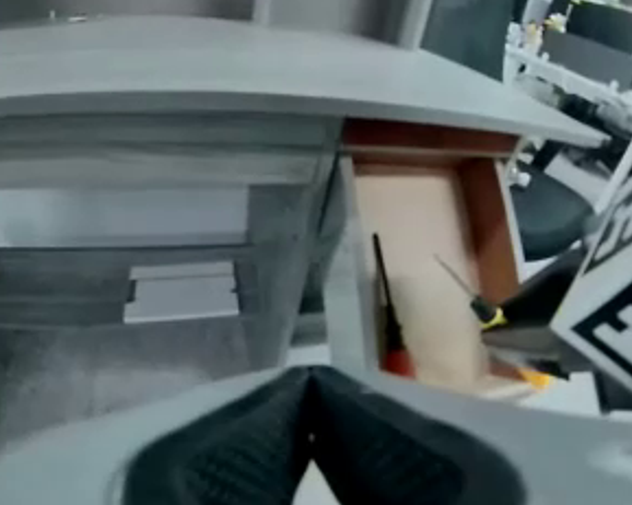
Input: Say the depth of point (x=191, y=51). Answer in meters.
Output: Approximately 0.207 meters
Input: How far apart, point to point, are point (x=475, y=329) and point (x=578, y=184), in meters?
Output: Approximately 2.842 meters
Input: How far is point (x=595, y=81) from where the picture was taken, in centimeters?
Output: Approximately 165.3 centimeters
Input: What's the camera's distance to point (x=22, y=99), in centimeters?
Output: Approximately 11.5 centimeters
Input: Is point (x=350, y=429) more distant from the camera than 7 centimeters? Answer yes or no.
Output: Yes
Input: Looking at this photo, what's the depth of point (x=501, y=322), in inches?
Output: Approximately 10.1 inches
